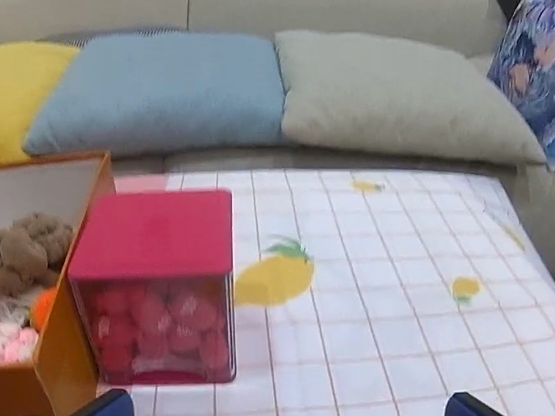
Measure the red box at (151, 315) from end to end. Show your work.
Physical span ≈ 16.0 cm
Edge pixels: (149, 192), (153, 384)
Span in pixels = √((153 - 149)² + (384 - 192)²) = 192 px
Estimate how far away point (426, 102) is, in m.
0.708
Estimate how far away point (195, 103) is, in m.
0.687
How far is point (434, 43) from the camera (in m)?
1.271
